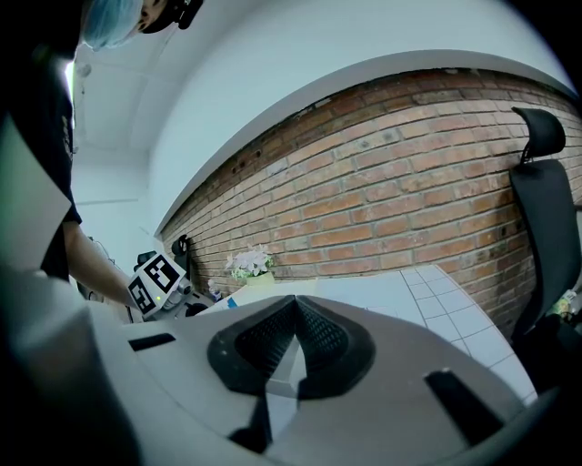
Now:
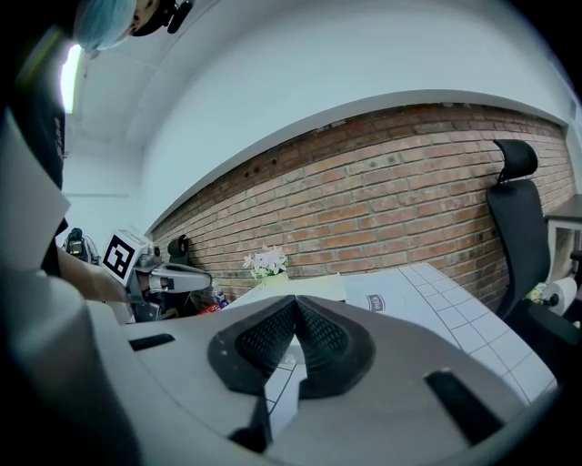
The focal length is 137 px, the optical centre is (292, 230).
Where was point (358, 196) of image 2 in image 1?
[349, 183]
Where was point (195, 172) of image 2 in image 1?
[187, 172]
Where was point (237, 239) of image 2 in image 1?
[229, 238]
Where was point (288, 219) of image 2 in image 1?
[274, 215]
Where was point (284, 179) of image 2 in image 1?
[268, 171]
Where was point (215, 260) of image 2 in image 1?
[213, 259]
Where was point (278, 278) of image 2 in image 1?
[263, 280]
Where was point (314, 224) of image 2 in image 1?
[300, 219]
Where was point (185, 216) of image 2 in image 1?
[185, 216]
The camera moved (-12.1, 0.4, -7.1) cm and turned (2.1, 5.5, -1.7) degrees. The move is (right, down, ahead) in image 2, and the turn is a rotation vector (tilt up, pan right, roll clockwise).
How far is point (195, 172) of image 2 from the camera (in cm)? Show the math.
Match in image 1: (187, 172)
Lens distortion: too large to triangulate
Depth ~ 78.9 cm
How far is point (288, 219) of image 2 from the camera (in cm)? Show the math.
Match in image 1: (274, 215)
Lens distortion: small
With the camera's turn undone = (274, 215) rotated by (-2.1, -5.5, 1.7) degrees = (261, 219)
Parallax in x = 261 - 288 = -27 px
Pixels from centre = 261 - 292 = -31 px
Depth = (focal length * move right - pixels from centre * move ahead) / parallax = (137 * (-12.1) - (-31) * (-7.1)) / (-27) = (-1657.7 - 220.1) / (-27) = -1877.8 / (-27) = 69.5 cm
